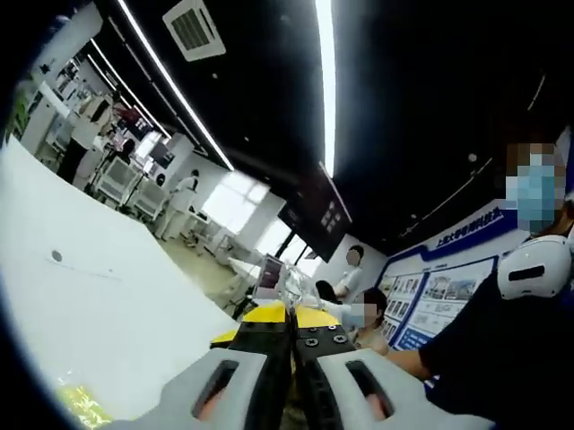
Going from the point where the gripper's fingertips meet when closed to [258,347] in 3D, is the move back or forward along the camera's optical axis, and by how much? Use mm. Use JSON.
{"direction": "back", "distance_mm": 62}

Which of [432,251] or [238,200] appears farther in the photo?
[238,200]

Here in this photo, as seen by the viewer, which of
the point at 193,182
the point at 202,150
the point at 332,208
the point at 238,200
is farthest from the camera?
the point at 202,150

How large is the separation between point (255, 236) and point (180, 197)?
2348 mm

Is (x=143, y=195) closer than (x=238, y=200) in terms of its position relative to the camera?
Yes

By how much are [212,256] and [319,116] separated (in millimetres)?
4317

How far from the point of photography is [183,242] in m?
4.050

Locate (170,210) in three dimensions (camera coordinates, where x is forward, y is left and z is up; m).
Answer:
(3.043, 2.234, 0.095)

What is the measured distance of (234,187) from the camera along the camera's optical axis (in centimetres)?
549.3

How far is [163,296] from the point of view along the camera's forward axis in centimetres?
50.9

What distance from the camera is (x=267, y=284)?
972mm

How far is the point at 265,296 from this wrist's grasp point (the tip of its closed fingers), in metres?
0.945

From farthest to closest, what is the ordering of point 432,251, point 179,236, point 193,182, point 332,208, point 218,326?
point 179,236, point 193,182, point 432,251, point 332,208, point 218,326

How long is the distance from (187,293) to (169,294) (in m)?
0.118

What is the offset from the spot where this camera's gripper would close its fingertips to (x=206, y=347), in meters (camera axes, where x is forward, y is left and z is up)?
(0.299, 0.247, -0.342)

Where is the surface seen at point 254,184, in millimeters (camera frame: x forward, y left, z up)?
(5576, 1089, 931)

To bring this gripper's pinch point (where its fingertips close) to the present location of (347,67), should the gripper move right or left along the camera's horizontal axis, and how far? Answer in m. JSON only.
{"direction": "right", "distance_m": 0.576}

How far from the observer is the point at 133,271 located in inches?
18.82

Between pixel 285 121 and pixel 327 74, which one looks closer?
pixel 327 74

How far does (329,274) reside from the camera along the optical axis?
4.420 m

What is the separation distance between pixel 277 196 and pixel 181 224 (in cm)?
277.2

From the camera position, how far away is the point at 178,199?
309.5 cm

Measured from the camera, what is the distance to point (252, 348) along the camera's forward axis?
6.2 cm

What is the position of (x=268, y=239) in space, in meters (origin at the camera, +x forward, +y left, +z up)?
(4.958, 0.579, -0.644)

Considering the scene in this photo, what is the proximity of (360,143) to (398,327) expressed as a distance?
2506 mm

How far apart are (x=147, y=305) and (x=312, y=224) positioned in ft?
2.720

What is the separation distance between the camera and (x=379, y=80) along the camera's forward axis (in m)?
1.359
